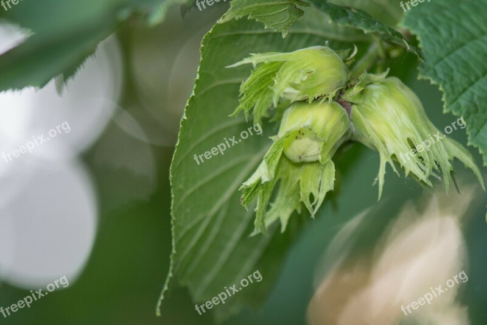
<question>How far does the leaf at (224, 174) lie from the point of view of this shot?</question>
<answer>9.6 in</answer>
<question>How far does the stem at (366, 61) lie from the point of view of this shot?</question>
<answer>8.7 in</answer>
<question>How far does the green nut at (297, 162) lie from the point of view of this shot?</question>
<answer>7.8 in</answer>
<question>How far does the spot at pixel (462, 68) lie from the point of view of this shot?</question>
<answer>7.9 in</answer>
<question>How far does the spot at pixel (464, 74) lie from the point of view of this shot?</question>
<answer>7.8 in</answer>
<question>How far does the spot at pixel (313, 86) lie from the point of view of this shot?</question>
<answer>7.6 in</answer>
